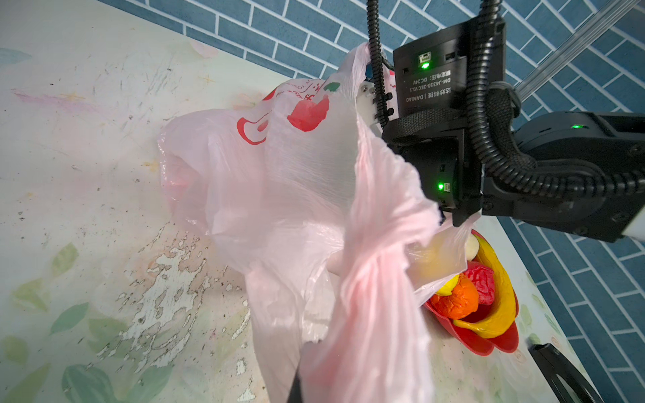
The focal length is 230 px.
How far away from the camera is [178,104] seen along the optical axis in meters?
0.37

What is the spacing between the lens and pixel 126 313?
0.702ft

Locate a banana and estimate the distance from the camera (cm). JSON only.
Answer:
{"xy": [500, 297], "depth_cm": 36.9}

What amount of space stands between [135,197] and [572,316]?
97.0 centimetres

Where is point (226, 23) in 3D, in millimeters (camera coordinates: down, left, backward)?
(-392, 193, -490)

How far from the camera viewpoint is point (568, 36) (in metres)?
0.62

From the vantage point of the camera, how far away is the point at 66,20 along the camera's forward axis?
362 mm

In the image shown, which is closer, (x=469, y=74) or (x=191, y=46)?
(x=469, y=74)

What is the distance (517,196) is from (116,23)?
634 mm

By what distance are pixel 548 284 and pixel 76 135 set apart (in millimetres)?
1043

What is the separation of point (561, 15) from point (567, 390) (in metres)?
0.81

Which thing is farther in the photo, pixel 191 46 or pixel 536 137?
pixel 191 46

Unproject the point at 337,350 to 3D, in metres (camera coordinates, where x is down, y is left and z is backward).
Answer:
(0.038, -0.007, -0.068)

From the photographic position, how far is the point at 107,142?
289 millimetres

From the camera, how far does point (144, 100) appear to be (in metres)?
0.35

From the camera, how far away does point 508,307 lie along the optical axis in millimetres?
360

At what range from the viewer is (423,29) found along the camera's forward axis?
0.56m

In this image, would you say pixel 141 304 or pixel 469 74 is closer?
pixel 469 74
